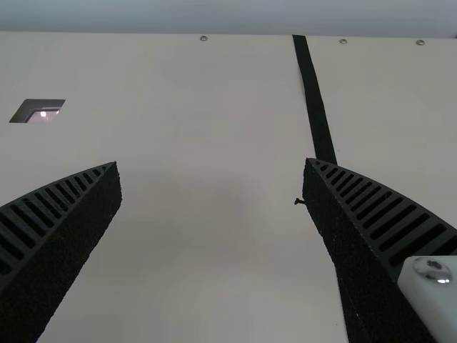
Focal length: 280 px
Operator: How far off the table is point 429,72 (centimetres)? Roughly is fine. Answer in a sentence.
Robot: Its height is 0 centimetres.
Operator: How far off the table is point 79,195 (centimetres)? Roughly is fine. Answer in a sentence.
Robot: It's 19 centimetres up.
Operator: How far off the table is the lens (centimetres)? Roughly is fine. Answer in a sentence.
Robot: It's 27 centimetres up.
